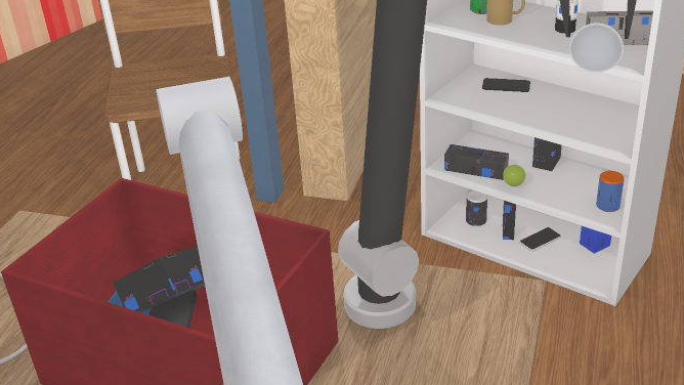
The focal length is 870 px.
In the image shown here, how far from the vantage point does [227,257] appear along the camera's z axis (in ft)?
2.126

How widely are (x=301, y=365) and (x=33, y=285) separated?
1.281ft

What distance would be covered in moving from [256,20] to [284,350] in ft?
7.918

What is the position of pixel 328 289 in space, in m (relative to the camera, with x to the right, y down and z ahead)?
(-0.021, 0.146, 1.309)

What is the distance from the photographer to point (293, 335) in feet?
4.044

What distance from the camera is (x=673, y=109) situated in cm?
255.6

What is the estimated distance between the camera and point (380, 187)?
1.295m

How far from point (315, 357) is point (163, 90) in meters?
0.669

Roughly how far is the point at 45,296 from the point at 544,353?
1.693m

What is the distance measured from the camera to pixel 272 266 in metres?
1.356

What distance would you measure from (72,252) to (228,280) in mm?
782

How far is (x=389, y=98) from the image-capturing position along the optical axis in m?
1.224

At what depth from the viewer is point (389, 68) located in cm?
120.2

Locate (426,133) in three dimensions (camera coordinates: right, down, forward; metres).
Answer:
(0.277, -0.193, 2.828)

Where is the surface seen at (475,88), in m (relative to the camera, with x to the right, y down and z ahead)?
(0.436, -0.339, 2.807)

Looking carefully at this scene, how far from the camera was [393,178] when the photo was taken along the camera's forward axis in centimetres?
128.8

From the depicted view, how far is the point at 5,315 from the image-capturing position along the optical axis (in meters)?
1.494
